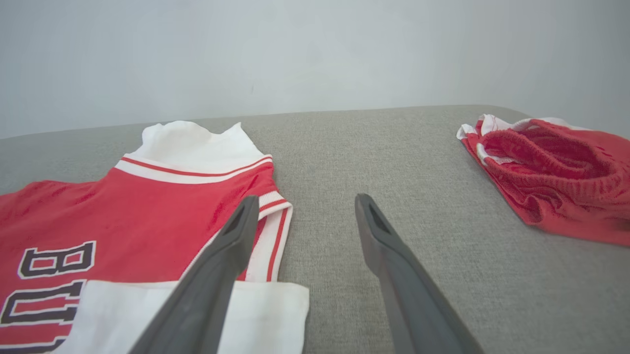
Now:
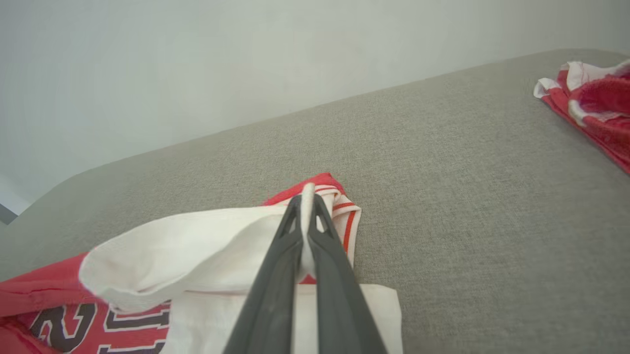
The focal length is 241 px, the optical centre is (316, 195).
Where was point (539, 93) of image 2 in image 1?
[460, 136]
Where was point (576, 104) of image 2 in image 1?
[481, 147]
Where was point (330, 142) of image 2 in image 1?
[284, 147]
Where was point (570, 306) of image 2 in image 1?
[447, 298]
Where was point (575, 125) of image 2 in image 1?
[480, 164]
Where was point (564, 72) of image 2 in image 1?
[480, 121]
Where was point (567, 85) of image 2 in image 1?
[481, 132]
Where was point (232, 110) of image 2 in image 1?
[194, 102]
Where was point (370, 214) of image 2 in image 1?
[306, 212]
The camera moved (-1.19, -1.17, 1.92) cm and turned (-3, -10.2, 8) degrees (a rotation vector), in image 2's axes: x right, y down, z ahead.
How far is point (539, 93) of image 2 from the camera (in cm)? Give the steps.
Same point in image 1: (460, 136)
Lens distortion: too large to triangulate
Depth ≈ 22.3 cm
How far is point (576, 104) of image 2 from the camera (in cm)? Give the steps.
Same point in image 1: (481, 147)
Lens distortion: too large to triangulate
Depth ≈ 16.8 cm
